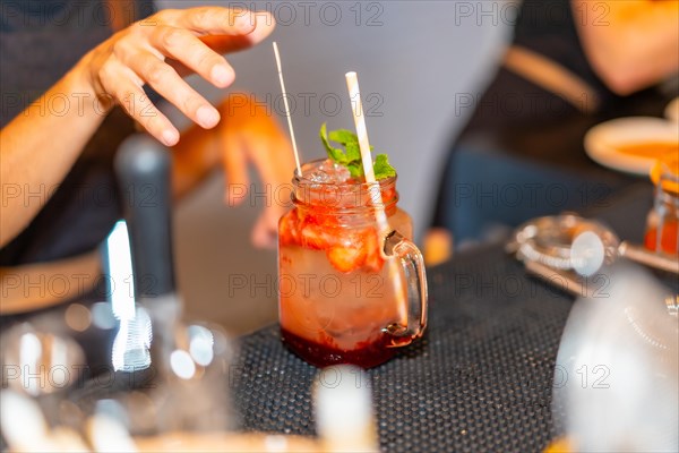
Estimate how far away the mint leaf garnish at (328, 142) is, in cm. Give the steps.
Endpoints: (323, 123), (346, 162)
Actual size ≈ 4.2 cm
Size in the image = √((346 - 323)² + (162 - 123)²) = 45 px
Focal length ≈ 770 px
Depth = focal length × actual size / size in the image = 770 × 4.2 / 45 = 71.9 cm
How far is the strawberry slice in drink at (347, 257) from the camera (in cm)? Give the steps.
Endpoints: (327, 258), (363, 258)
Actual size ≈ 3.1 cm
Size in the image = 363 - 327 = 36 px
Depth = focal length × actual size / size in the image = 770 × 3.1 / 36 = 66.3 cm
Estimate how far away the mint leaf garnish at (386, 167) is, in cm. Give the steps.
Endpoints: (383, 153), (383, 179)
Actual size ≈ 2.3 cm
Size in the image = 179 - 153 = 26 px
Depth = focal length × actual size / size in the image = 770 × 2.3 / 26 = 68.1 cm
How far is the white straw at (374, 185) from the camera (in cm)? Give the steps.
Endpoints: (349, 72), (406, 326)
Actual size ≈ 22.7 cm
Size in the image = √((406 - 349)² + (326 - 72)²) = 260 px
Depth = focal length × actual size / size in the image = 770 × 22.7 / 260 = 67.2 cm
